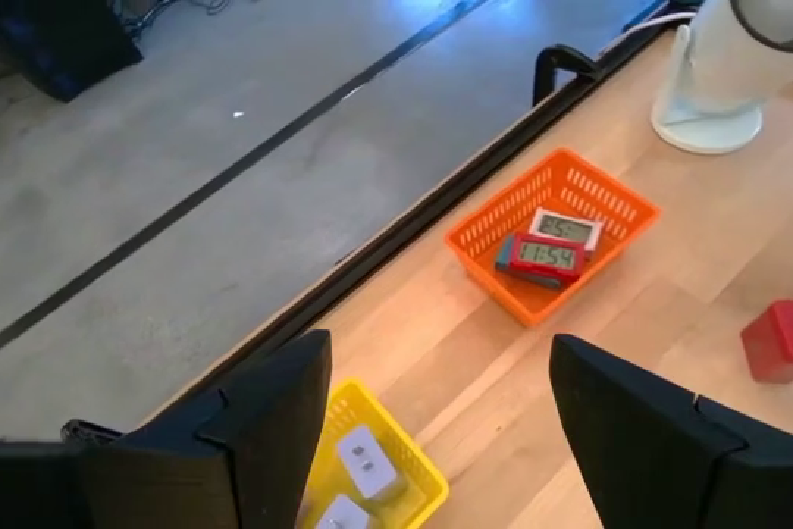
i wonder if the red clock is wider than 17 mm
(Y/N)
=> Y.
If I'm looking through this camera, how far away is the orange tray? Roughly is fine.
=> 472 mm.
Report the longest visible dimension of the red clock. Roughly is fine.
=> 63 mm.
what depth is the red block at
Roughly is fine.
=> 332 mm.
